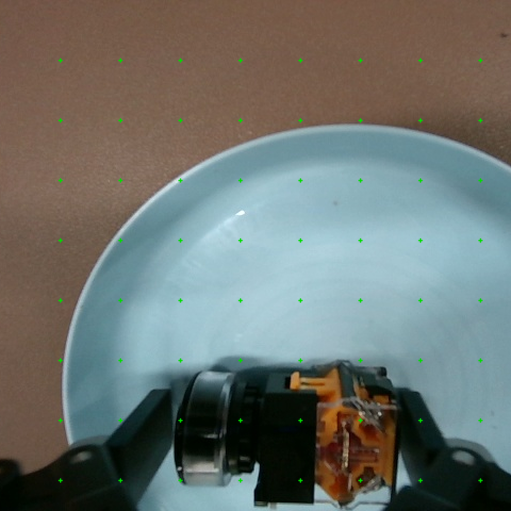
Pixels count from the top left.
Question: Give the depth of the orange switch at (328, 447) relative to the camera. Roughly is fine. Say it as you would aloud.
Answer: twelve centimetres

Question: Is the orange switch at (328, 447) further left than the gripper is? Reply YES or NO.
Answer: NO

